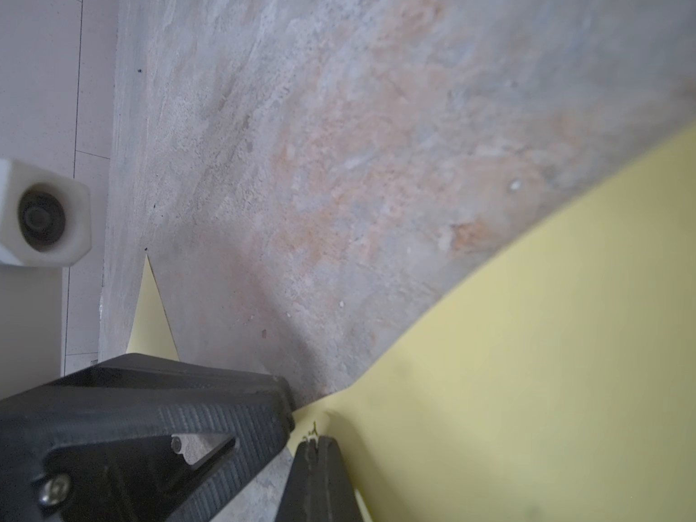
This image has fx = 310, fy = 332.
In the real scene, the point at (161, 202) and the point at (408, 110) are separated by 228mm, point to point.
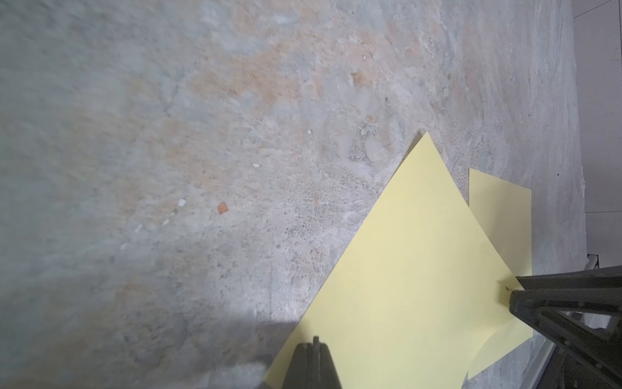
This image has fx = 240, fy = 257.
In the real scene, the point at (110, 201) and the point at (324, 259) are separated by 70mm, point to point.
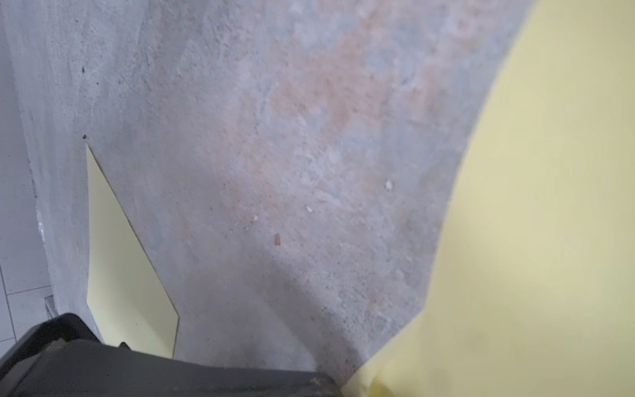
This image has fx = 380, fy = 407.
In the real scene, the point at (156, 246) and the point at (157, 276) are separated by 16mm, point to point.
